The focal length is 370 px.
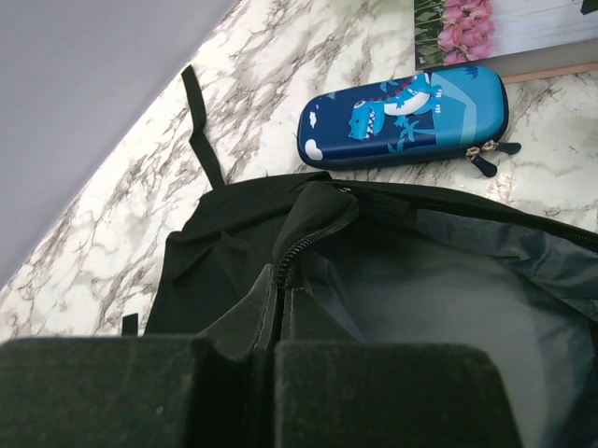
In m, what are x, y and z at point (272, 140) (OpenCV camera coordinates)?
(-0.039, -0.118, 0.490)

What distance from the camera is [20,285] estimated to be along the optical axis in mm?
569

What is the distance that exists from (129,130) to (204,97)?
149 millimetres

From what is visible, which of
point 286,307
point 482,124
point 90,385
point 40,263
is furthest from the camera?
point 40,263

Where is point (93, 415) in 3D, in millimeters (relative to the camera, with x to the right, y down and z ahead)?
(-17, 15, 30)

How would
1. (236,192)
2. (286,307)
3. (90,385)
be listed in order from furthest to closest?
(236,192) → (286,307) → (90,385)

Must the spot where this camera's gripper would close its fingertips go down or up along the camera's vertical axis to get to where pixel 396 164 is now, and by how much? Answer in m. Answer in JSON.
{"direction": "up", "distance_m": 0.089}

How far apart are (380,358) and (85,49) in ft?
2.072

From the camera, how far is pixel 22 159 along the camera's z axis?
0.522 meters

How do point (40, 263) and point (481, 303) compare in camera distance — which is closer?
point (481, 303)

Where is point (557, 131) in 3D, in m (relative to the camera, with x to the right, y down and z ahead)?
(0.257, -0.098, 0.363)

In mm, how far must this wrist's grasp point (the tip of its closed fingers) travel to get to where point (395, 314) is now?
191

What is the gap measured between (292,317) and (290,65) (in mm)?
509

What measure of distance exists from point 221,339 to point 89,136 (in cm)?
61.5

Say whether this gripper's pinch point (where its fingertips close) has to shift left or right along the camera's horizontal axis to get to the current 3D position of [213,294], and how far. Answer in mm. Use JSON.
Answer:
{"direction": "left", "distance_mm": 84}

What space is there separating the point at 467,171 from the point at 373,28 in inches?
10.08

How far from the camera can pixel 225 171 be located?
500 millimetres

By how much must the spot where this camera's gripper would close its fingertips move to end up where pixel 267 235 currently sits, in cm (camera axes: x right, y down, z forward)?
(-2.7, -1.2, 21.3)

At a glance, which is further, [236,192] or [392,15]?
[392,15]

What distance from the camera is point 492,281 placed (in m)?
0.293

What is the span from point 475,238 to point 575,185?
14.2cm

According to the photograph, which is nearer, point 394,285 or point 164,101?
point 394,285

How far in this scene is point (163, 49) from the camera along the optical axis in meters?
0.593

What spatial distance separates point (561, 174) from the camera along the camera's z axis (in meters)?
0.348

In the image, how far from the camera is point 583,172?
342 millimetres

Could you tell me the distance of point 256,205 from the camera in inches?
14.88

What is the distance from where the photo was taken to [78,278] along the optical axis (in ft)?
1.733
